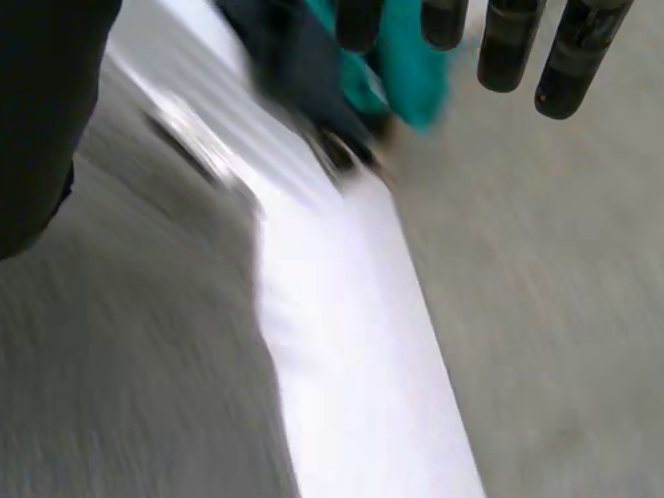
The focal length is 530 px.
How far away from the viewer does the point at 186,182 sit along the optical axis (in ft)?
0.99

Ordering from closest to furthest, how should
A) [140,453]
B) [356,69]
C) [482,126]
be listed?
[140,453], [356,69], [482,126]

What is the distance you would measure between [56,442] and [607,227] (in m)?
0.62

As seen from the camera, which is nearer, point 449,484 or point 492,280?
point 449,484

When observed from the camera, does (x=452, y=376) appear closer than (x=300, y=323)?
No

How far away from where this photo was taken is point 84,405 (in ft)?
0.61

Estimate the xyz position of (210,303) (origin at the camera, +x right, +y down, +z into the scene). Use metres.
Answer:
(-0.063, 0.028, 0.273)

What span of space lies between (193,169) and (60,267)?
12.9 cm

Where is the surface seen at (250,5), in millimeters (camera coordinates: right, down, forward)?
(-74, -221, 468)

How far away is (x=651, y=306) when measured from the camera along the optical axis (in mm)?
562

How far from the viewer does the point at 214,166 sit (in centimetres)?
33.9

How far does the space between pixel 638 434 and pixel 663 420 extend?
0.093 ft

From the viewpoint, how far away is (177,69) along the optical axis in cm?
34.9

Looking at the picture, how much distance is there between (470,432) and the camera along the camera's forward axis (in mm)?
609

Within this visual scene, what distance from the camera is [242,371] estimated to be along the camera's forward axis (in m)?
0.27

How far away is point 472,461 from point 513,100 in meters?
0.49

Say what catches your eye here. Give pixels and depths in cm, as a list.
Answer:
- clothes [400, 47]: 58.3 cm

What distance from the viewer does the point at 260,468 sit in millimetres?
253
